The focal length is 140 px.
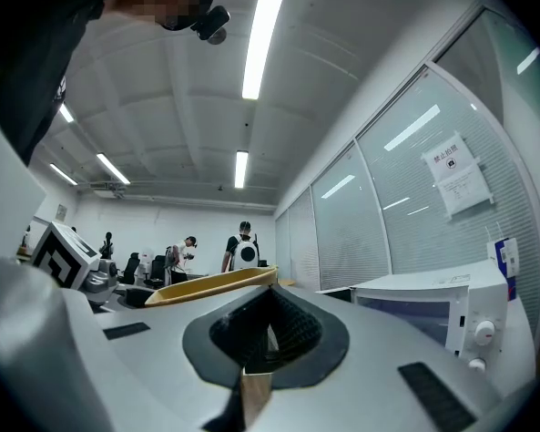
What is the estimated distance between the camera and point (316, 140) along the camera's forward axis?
2.083m

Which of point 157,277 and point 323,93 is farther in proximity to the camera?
point 157,277

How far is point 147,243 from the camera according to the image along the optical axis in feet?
9.991

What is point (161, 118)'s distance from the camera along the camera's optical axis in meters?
2.029

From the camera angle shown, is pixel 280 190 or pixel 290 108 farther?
pixel 280 190

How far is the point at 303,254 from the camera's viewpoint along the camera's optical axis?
2.259 meters

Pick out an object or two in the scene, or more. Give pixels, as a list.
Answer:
- microwave [439,308]

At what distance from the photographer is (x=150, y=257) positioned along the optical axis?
2947 mm

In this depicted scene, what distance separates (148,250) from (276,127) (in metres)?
4.362

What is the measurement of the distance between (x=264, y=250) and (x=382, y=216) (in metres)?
3.152

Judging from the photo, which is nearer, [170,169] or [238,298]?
[238,298]

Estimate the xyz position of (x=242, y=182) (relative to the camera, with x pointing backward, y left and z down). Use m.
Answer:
(-2.938, 0.598, -0.728)

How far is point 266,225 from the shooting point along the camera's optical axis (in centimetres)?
406.5

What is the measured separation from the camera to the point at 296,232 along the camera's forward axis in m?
2.599

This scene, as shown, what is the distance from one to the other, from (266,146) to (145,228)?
397.2cm

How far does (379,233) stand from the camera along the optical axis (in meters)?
0.990

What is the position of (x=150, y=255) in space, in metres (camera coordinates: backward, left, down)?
(-2.966, 3.213, 1.064)

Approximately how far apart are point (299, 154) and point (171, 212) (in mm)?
3719
